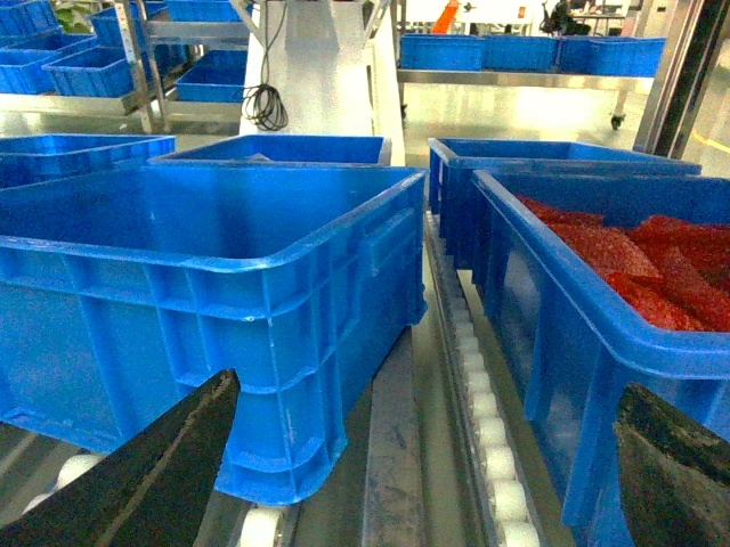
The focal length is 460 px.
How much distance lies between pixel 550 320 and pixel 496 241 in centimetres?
19.9

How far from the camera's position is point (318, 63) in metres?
1.28

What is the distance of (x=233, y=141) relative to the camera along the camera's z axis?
960 millimetres

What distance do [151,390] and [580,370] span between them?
0.870ft

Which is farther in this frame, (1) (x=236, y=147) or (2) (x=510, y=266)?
(1) (x=236, y=147)

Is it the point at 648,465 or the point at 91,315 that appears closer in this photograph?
the point at 648,465

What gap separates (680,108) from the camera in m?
0.82

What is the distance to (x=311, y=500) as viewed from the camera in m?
0.33

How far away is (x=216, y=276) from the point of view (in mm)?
230

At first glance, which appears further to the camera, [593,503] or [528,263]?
[528,263]

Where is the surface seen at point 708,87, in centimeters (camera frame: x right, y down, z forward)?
(60.9, -35.4, 82.0)

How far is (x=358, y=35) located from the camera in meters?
1.26

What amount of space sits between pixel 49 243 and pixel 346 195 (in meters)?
0.34

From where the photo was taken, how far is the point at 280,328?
0.793ft

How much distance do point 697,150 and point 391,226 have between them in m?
0.82

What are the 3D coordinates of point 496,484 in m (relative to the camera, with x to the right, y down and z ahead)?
(0.086, 0.139, 0.313)

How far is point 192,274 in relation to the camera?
0.23 m

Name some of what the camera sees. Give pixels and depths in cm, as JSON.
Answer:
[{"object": "blue crate", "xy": [593, 296], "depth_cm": 23.3}, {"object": "box", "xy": [207, 296], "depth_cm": 23.7}]
